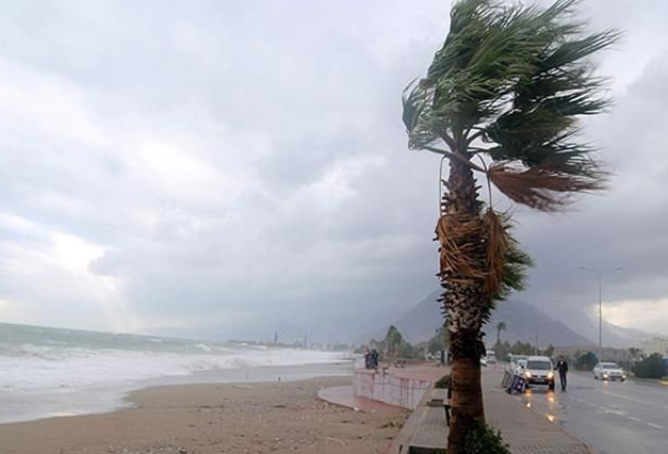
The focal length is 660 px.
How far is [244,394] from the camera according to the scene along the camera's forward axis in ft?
93.0

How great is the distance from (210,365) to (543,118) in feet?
178

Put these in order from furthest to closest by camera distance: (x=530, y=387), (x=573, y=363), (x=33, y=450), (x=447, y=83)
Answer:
(x=573, y=363)
(x=530, y=387)
(x=33, y=450)
(x=447, y=83)

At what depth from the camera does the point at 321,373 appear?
180ft

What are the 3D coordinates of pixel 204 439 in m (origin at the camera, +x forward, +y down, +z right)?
(14.46, 4.69, -2.87)

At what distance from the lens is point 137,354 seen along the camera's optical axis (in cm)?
6416

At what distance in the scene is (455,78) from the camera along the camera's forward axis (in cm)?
770

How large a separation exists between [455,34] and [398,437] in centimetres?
698

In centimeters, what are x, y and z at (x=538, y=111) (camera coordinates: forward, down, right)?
(795, -139, 245)

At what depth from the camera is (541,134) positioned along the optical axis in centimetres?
797

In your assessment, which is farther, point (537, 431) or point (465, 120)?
point (537, 431)

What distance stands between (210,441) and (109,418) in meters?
5.58

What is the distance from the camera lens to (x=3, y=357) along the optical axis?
41.7 m

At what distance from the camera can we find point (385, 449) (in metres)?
12.7

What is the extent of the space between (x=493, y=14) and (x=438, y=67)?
2.92 ft

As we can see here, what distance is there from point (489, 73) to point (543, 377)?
26729 millimetres

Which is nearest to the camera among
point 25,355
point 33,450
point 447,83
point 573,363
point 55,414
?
point 447,83

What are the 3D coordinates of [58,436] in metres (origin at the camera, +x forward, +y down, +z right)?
(14.60, 4.69, -6.18)

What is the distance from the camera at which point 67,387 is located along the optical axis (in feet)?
92.5

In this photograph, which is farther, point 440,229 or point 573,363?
point 573,363

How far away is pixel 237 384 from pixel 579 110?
30.7m

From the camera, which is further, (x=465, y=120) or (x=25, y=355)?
(x=25, y=355)

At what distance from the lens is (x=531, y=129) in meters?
7.93
